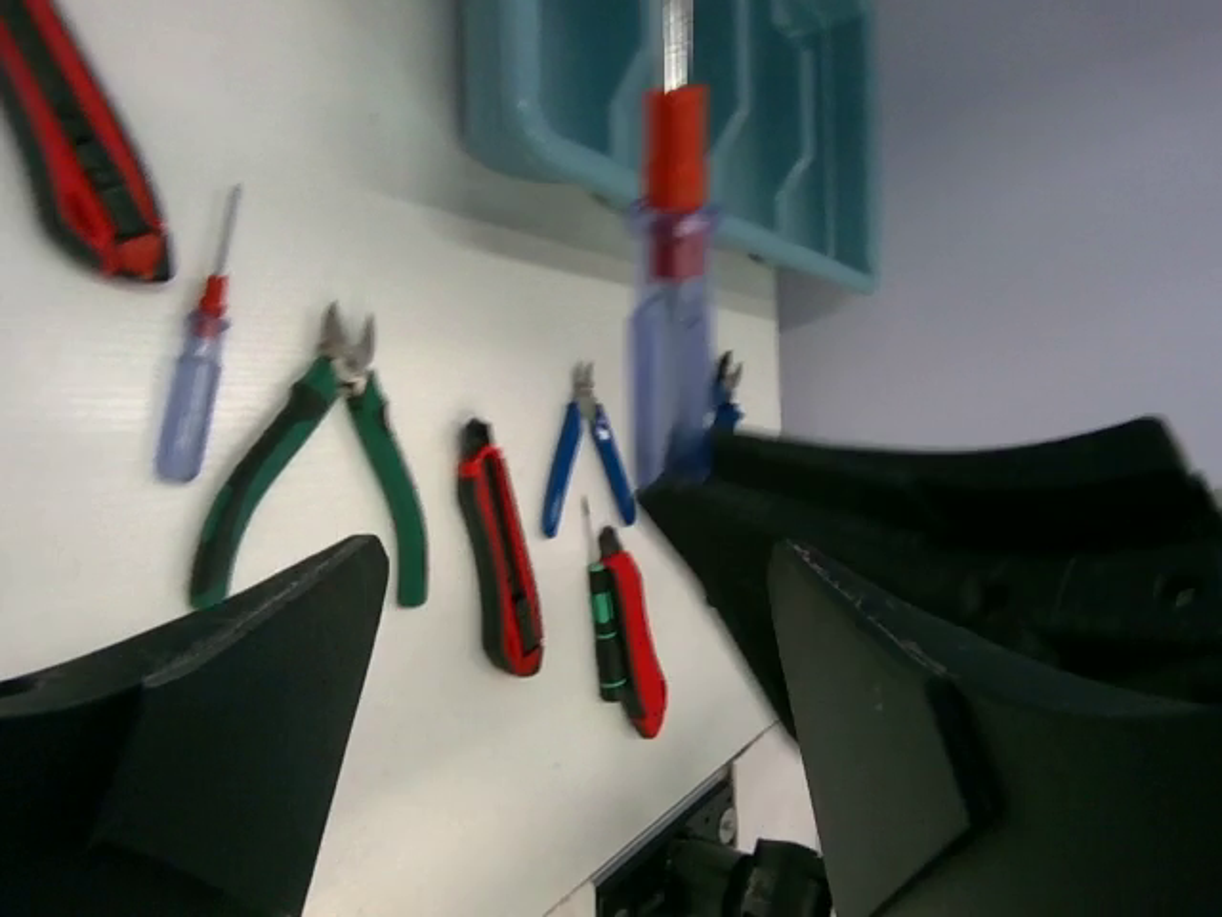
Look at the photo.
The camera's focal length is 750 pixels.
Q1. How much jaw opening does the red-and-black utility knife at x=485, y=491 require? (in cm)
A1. around 3.0 centimeters

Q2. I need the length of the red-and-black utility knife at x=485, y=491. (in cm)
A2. around 15.2 centimeters

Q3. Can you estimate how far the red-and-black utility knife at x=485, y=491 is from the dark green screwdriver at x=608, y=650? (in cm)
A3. around 16.6 centimeters

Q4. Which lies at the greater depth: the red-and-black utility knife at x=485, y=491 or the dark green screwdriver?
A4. the dark green screwdriver

